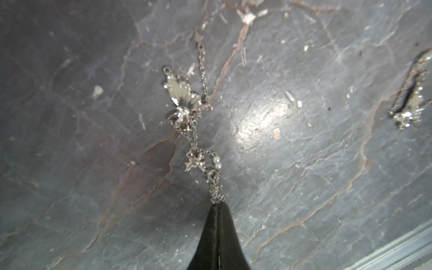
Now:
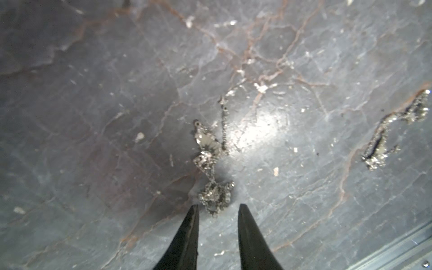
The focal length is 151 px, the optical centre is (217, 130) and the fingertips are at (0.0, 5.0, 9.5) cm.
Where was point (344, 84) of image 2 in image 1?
[362, 8]
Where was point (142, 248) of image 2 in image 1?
[125, 229]
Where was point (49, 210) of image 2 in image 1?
[9, 185]
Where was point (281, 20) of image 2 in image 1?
out of view
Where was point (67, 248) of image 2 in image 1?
[39, 230]
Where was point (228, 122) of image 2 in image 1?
[207, 67]
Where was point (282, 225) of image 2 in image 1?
[290, 201]
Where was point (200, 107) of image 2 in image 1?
[168, 48]
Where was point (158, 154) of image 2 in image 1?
[124, 113]
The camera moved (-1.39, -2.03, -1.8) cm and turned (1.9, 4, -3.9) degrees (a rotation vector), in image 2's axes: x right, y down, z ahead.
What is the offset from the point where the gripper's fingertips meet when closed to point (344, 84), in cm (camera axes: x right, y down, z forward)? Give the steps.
Match in image 1: (362, 8)
Lens distortion: small
Without the rotation = (362, 8) rotated by (-1.9, -4, 3.9) degrees = (347, 32)
Shift in y = 32 - 84 = -52 px
Pixels from centre = 32 - 130 = -98 px
Depth = (focal length · move down - pixels from centre · move ahead) / shift = (151 · (-2.03) - (-98) · (-1.8)) / (-52) = (-306.53 - 176.4) / (-52) = -482.93 / (-52) = 9.3 cm
Right of the camera ≈ 7.8 cm
Down from the camera ≈ -2.6 cm
Offset = (right, down, depth) - fingertips = (7.8, -2.6, 9.3) - (0.0, 5.0, 9.5) = (7.8, -7.6, -0.2) cm
Between the fingers? no
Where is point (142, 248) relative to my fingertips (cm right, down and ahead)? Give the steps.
Match in image 1: (125, 229)
Lens distortion: small
Without the rotation = (125, 229) rotated by (-1.9, -4, 3.9) degrees = (100, 234)
Shift in x = 100 - 142 = -42 px
Pixels from centre = 100 - 217 = -117 px
Depth = (focal length · move right - pixels from centre · move ahead) / shift = (151 · (-1.39) - (-117) · (-1.8)) / (-42) = (-209.89 - 210.6) / (-42) = -420.49 / (-42) = 10.0 cm
Right of the camera ≈ -5.0 cm
Down from the camera ≈ 7.3 cm
Offset = (right, down, depth) - fingertips = (-5.0, 7.3, 10.0) - (0.0, 5.0, 9.5) = (-5.0, 2.3, 0.5) cm
Between the fingers? no
